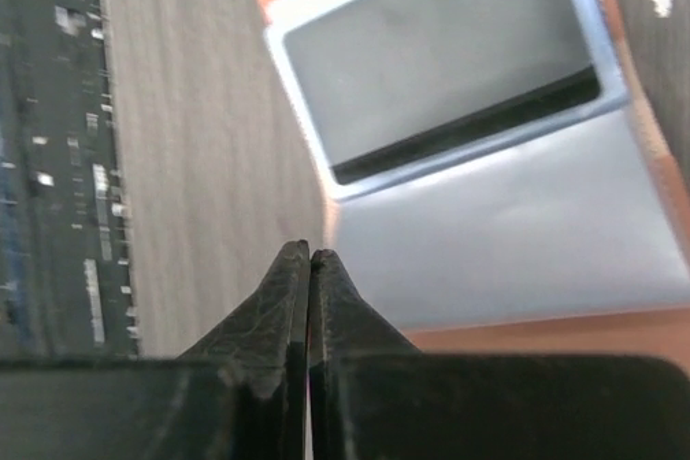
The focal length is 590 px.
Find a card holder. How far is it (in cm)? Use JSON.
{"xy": [676, 326], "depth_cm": 17.5}
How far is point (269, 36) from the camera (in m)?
0.200
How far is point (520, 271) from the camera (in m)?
0.177
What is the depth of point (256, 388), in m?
0.041
